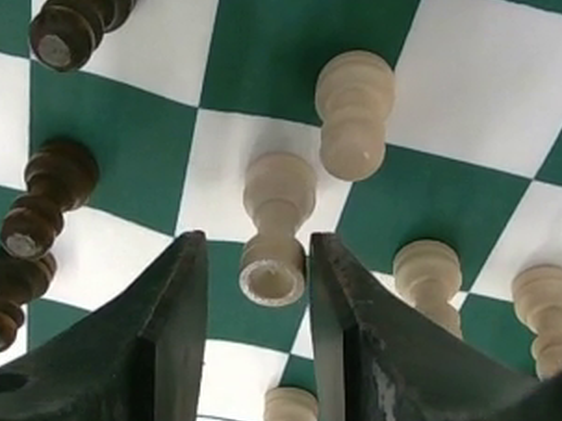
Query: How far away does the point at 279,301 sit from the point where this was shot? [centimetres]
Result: 15
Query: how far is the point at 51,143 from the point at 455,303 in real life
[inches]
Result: 4
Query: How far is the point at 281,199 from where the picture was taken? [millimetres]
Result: 154
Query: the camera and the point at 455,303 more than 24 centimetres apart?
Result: no
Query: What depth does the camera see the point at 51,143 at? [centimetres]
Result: 16
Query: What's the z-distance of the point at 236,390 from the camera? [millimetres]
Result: 216
